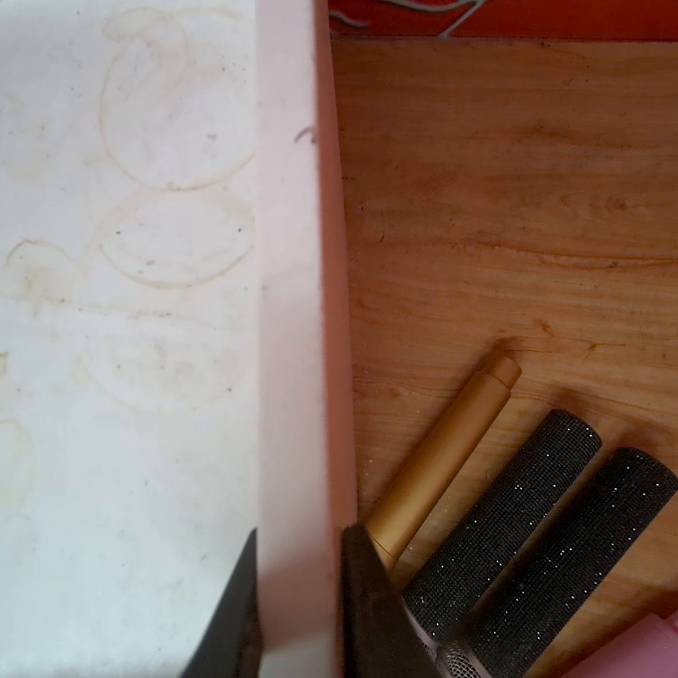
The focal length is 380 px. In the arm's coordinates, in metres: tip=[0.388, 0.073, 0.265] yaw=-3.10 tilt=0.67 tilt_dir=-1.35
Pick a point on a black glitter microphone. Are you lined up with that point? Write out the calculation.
Black glitter microphone: at (547, 585)
Spot straight below the gripper: (312, 550)
Gap right in the picture ≈ 0.147 m
Gap up in the picture ≈ -0.085 m
Picture right, in the arm's axes = (cos(yaw), sin(yaw)) = (cos(-3.10), sin(-3.10)) = (-0.999, -0.042)
Picture up, in the arm's axes = (-sin(yaw), cos(yaw)) = (0.042, -0.999)
Move = gap right × picture right + gap up × picture up = 0.147 × (-0.999, -0.042) + (-0.085) × (0.042, -0.999) = (-0.150, 0.079) m
Goal = tip + move = (0.388, 0.073) + (-0.150, 0.079) = (0.238, 0.152) m
Length of the move = √((-0.150)² + 0.079²) = 0.170 m
Lined up (within 0.02 m)? 0.170 ≥ 0.02, so no
